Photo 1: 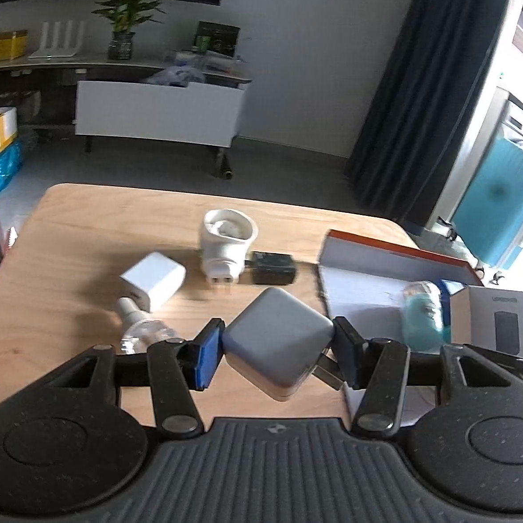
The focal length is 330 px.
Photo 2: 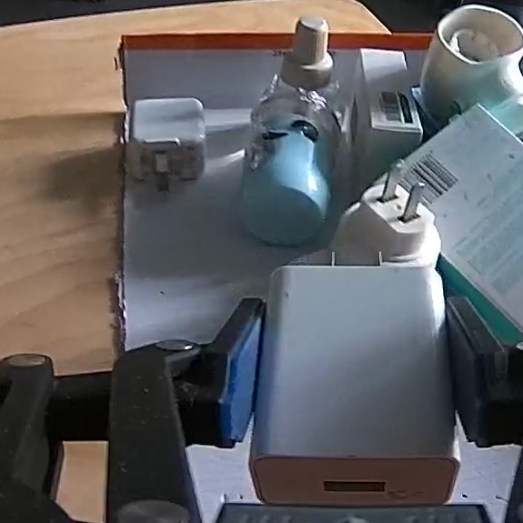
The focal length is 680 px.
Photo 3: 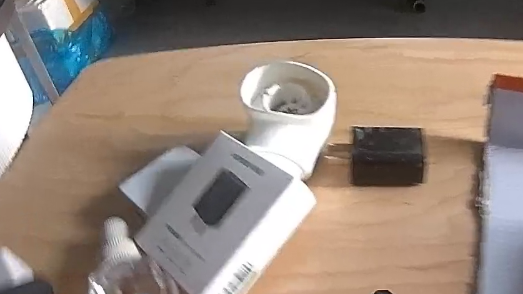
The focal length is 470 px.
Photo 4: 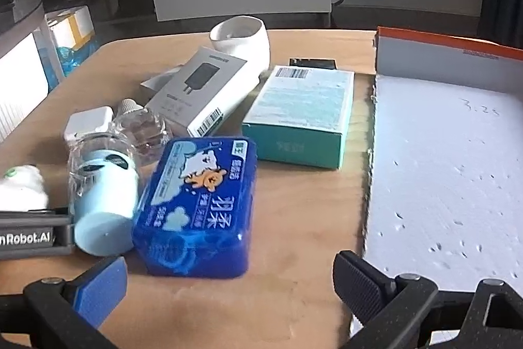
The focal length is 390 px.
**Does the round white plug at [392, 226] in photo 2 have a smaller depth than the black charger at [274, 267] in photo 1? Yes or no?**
yes

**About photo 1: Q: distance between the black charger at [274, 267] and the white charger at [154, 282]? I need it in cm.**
about 12.7 centimetres

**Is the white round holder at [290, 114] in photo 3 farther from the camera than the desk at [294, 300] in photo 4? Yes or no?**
yes

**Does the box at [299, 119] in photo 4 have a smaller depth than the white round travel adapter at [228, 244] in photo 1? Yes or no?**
yes

